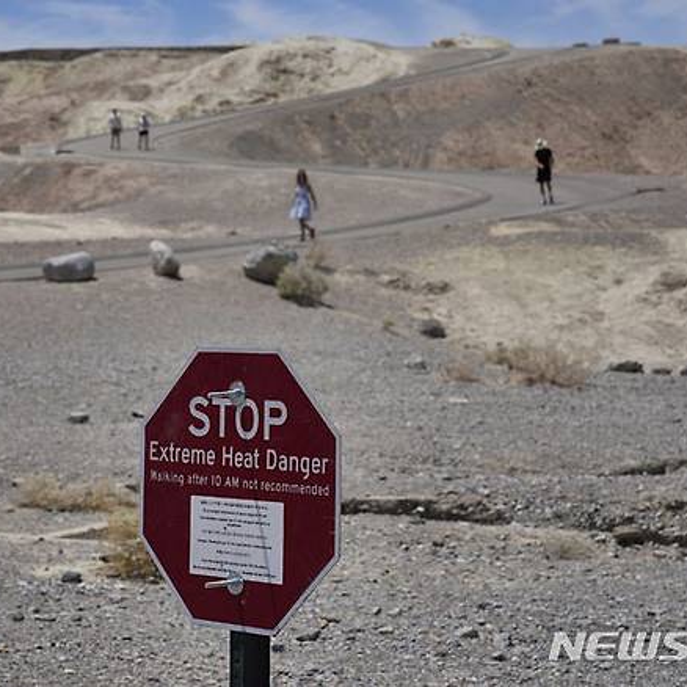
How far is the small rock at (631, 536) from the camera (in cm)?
1180.5
